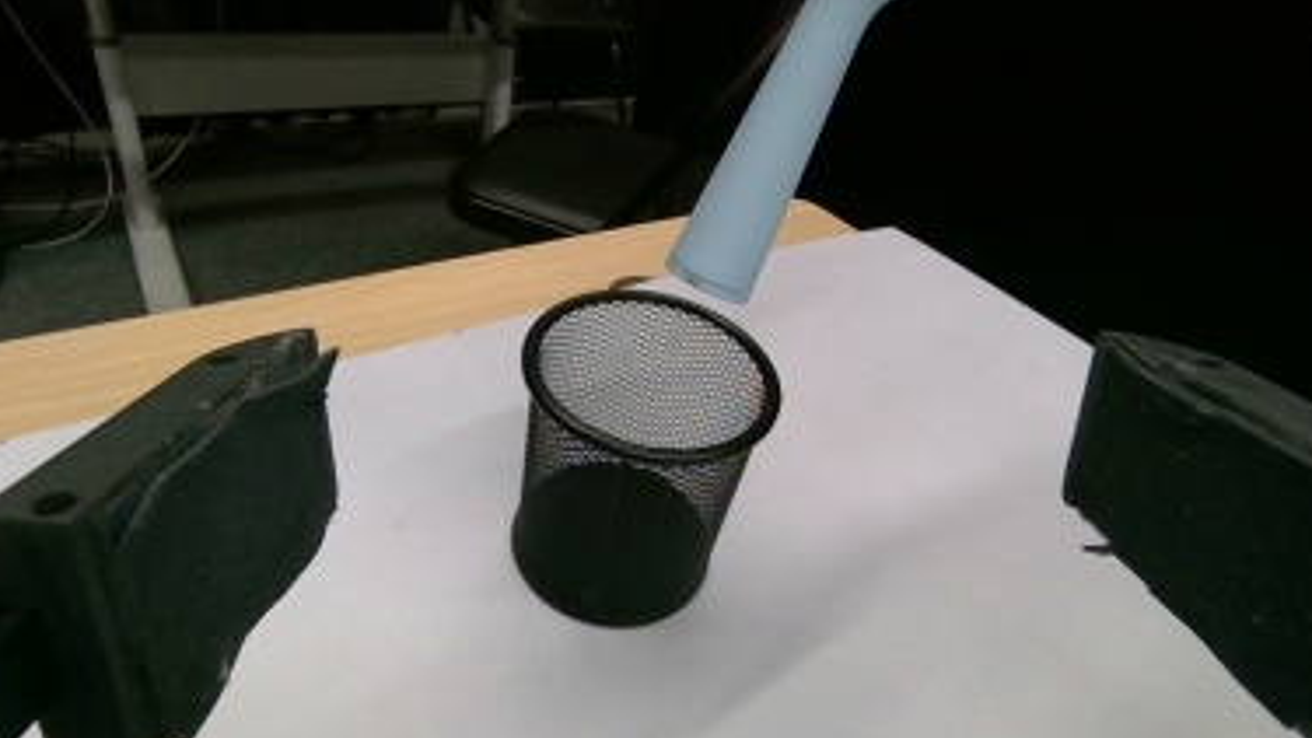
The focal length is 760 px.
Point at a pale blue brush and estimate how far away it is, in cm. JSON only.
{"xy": [746, 183], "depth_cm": 23.5}
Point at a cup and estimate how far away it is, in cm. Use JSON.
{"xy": [652, 382], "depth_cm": 31.1}
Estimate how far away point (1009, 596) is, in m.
0.339
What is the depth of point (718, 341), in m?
0.293
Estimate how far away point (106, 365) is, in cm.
37.7
